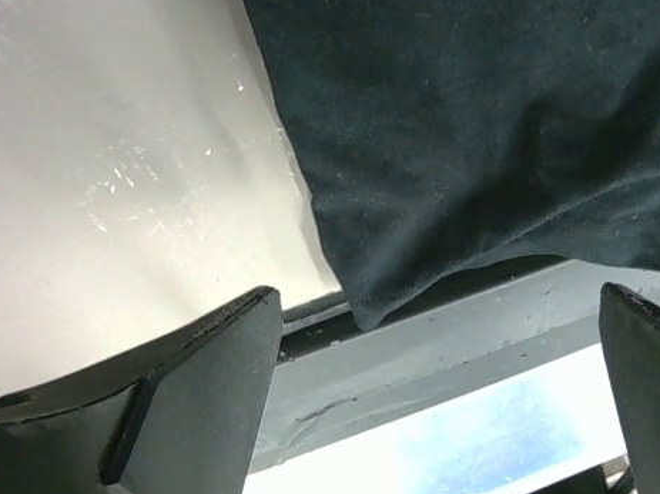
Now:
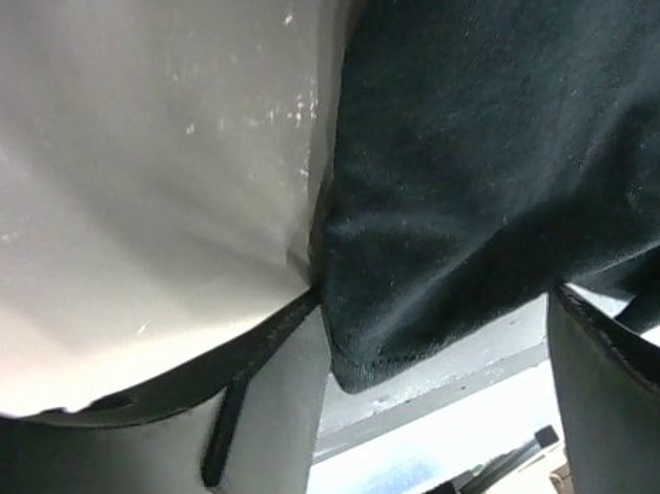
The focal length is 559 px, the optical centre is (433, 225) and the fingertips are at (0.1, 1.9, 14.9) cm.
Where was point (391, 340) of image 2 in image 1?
[377, 285]
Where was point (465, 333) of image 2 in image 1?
[437, 282]
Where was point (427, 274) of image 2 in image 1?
[385, 235]
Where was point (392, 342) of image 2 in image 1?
[378, 286]
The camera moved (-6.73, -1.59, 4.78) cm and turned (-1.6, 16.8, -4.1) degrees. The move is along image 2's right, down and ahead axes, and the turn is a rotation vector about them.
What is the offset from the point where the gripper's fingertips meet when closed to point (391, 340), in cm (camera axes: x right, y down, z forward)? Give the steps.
Match in image 1: (377, 285)
Lens distortion: small
With the camera's turn undone = (377, 285) rotated by (1.6, -16.8, 4.1) degrees = (198, 263)
Parallax in x = 198 − 391 = -193 px
Pixels from centre = 198 − 433 = -235 px
Depth = (focal length × move right − pixels from centre × move ahead) ÷ parallax = (559 × (-6.73) − (-235) × 4.78) ÷ (-193) = (-3762.07 − (-1123.3)) ÷ (-193) = -2638.77 ÷ (-193) = 13.7 cm
Right of the camera = (x − centre x) × depth ÷ focal length = (391 − 433) × 13.7 ÷ 559 = -1.0 cm
Down from the camera = (y − centre y) × depth ÷ focal length = (340 − 225) × 13.7 ÷ 559 = 2.8 cm
From the fingertips = (right, down, depth) − fingertips = (-1.0, 2.8, 13.7) − (0.1, 1.9, 14.9) = (-1.1, 0.9, -1.2) cm
If I closed now, would that point be between the fingertips? yes
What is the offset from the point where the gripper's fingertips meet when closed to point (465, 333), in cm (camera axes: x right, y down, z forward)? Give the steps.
Match in image 1: (437, 282)
Lens distortion: small
With the camera's turn undone = (437, 282) rotated by (1.6, -16.8, 4.1) degrees = (265, 262)
Parallax in x = 265 − 465 = -200 px
Pixels from centre = 265 − 433 = -168 px
Depth = (focal length × move right − pixels from centre × move ahead) ÷ parallax = (559 × (-6.73) − (-168) × 4.78) ÷ (-200) = (-3762.07 − (-803.04)) ÷ (-200) = -2959.03 ÷ (-200) = 14.8 cm
Right of the camera = (x − centre x) × depth ÷ focal length = (465 − 433) × 14.8 ÷ 559 = 0.8 cm
Down from the camera = (y − centre y) × depth ÷ focal length = (333 − 225) × 14.8 ÷ 559 = 2.9 cm
From the fingertips = (right, down, depth) − fingertips = (0.8, 2.9, 14.8) − (0.1, 1.9, 14.9) = (0.7, 1.0, -0.1) cm
If I closed now, would that point be between the fingertips? yes
